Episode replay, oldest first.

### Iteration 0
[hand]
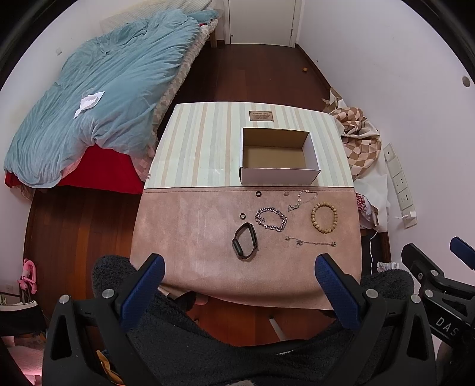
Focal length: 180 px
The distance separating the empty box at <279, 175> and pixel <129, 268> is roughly 409 mm.
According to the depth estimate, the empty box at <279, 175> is 398 mm from the camera.
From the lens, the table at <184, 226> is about 402 mm away.

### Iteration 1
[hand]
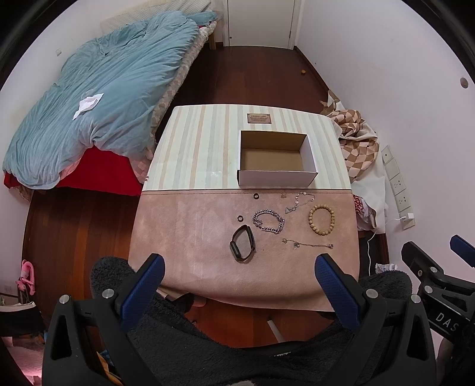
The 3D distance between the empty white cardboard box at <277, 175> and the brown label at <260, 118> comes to 257 mm.

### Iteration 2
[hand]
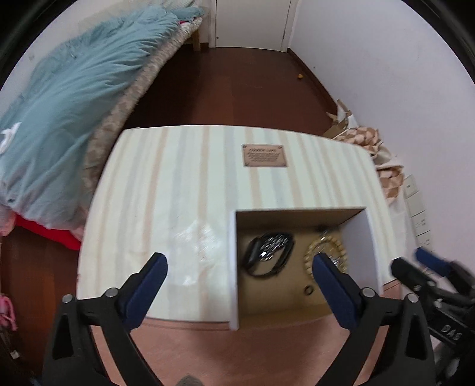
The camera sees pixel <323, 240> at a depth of 242 mm.
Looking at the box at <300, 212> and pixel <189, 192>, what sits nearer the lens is the box at <300, 212>.
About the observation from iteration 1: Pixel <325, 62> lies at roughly 1171 mm from the camera.
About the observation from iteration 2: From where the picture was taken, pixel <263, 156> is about 305 mm away.
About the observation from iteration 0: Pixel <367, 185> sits 732 mm from the camera.
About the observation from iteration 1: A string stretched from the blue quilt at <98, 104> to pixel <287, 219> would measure 644 mm.
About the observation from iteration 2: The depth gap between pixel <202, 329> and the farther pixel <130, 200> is 66 mm.
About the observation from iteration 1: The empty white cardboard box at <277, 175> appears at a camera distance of 392 mm.
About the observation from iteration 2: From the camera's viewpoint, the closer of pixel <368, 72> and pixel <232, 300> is pixel <232, 300>.
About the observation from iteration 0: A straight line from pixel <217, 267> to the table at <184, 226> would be 120 mm long.
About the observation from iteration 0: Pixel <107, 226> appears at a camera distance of 852 mm.
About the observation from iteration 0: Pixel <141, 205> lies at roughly 421 mm from the camera.
